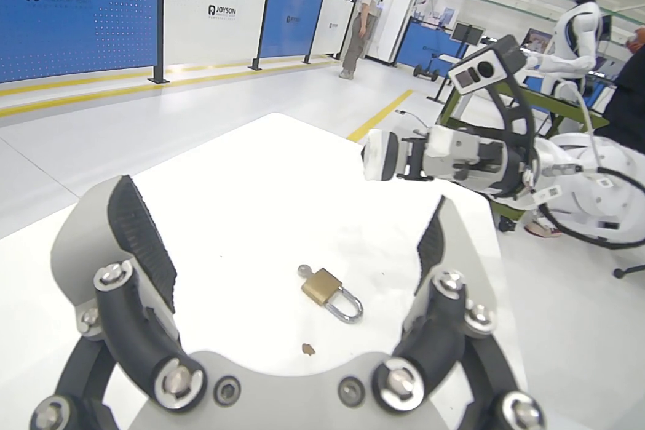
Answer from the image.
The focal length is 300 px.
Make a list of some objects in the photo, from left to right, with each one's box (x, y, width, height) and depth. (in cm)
- brass padlock: [298, 265, 65, 59], 35.7 cm
- blue barrier panel: [397, 20, 71, 56], 504.5 cm
- black monitor: [452, 23, 19, 19], 383.0 cm
- black monitor: [465, 26, 18, 20], 374.5 cm
- black monitor: [599, 15, 13, 26], 173.8 cm

